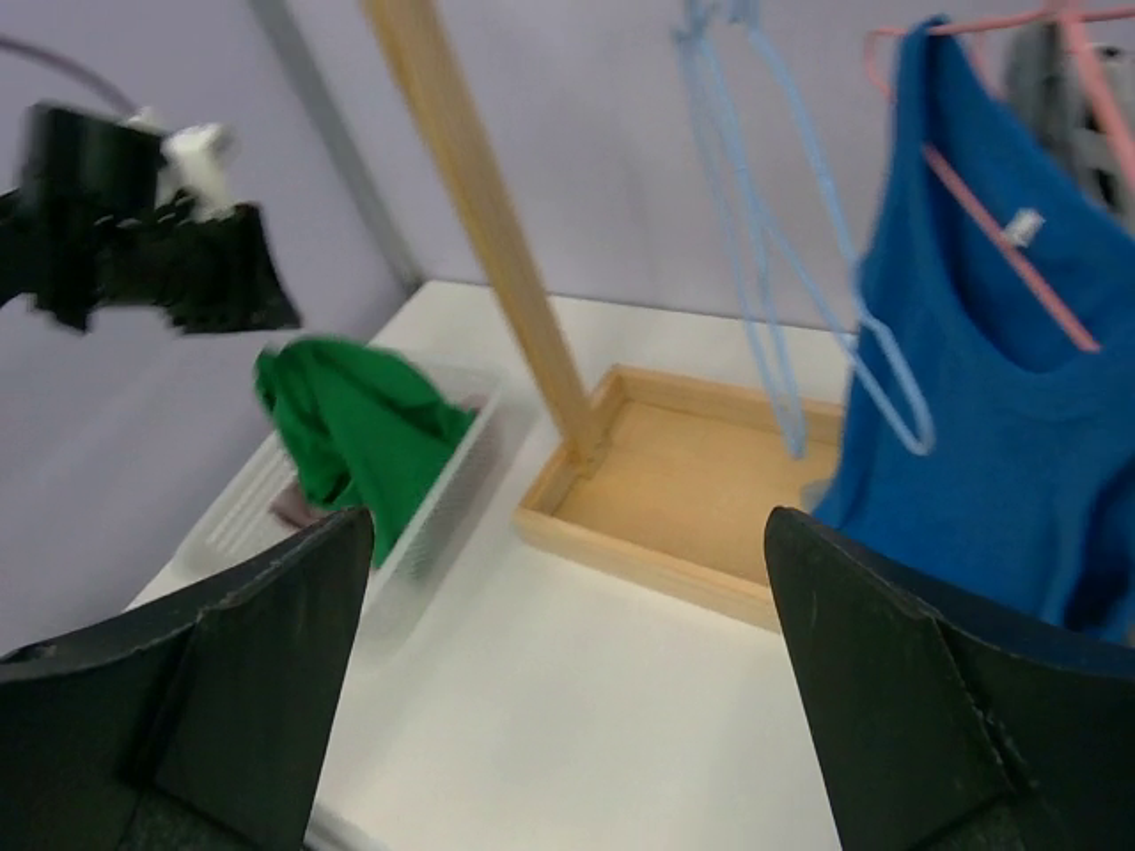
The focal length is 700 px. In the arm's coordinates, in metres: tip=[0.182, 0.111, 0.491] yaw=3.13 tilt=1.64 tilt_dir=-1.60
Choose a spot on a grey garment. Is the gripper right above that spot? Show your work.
Grey garment: pixel (1047, 96)
Where the gripper would land: below the picture
Error right in the picture ~ 0.241 m
Error up in the picture ~ 0.290 m
Picture right, in the arm's axes = (cos(yaw), sin(yaw)) = (cos(3.13), sin(3.13)) = (-1.000, 0.012)
Picture up, in the arm's axes = (-sin(yaw), cos(yaw)) = (-0.012, -1.000)
Move = error right * picture right + error up * picture up = 0.241 * (-1.000, 0.012) + 0.290 * (-0.012, -1.000) = (-0.244, -0.287) m
New position = tip + move = (0.182, 0.111) + (-0.244, -0.287) = (-0.062, -0.176) m
Length of the move = sqrt((-0.244)**2 + (-0.287)**2) = 0.377 m
Lined up (within 0.02 m)? 0.377 >= 0.02, so no
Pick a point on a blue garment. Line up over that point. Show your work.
Blue garment: pixel (1015, 513)
Where the gripper would land: below the picture
Error right in the picture ~ 0.202 m
Error up in the picture ~ 0.160 m
Picture right, in the arm's axes = (cos(yaw), sin(yaw)) = (cos(3.13), sin(3.13)) = (-1.000, 0.012)
Picture up, in the arm's axes = (-sin(yaw), cos(yaw)) = (-0.012, -1.000)
Move = error right * picture right + error up * picture up = 0.202 * (-1.000, 0.012) + 0.160 * (-0.012, -1.000) = (-0.204, -0.158) m
New position = tip + move = (0.182, 0.111) + (-0.204, -0.158) = (-0.022, -0.047) m
Length of the move = sqrt((-0.204)**2 + (-0.158)**2) = 0.258 m
Lined up to begin with (within 0.02 m)? 0.258 >= 0.02, so no
